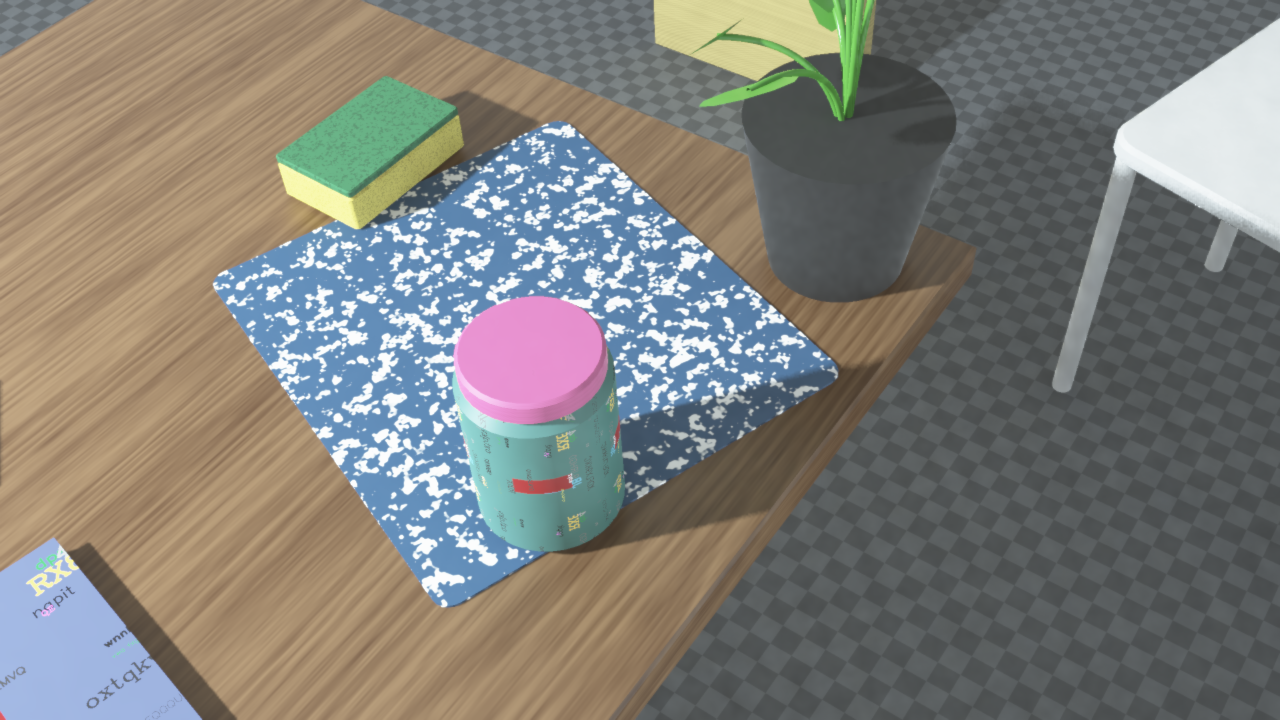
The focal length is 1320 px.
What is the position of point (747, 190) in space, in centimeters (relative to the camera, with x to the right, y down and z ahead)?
(7.4, -11.7, 91.4)

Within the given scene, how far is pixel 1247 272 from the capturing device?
82.91 inches

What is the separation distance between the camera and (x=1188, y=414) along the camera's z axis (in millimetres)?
1918

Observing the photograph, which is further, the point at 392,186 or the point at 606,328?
the point at 392,186

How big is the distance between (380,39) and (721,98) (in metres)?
0.448

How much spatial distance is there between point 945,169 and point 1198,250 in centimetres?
43.4

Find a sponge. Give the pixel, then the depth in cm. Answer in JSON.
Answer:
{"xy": [370, 151], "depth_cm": 90.2}

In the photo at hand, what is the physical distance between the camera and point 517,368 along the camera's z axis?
2.112 ft

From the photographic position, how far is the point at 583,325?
26.03 inches

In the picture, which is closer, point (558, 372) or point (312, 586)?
point (558, 372)

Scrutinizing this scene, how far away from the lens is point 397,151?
2.954 feet

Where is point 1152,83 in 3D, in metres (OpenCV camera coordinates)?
(0.945, -0.510, 2.443)

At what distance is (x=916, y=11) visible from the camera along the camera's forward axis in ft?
8.630

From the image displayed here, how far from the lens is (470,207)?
912 millimetres

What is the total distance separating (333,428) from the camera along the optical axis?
0.784 metres

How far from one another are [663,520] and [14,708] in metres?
0.342

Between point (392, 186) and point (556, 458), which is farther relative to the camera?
point (392, 186)

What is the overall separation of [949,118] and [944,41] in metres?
1.888
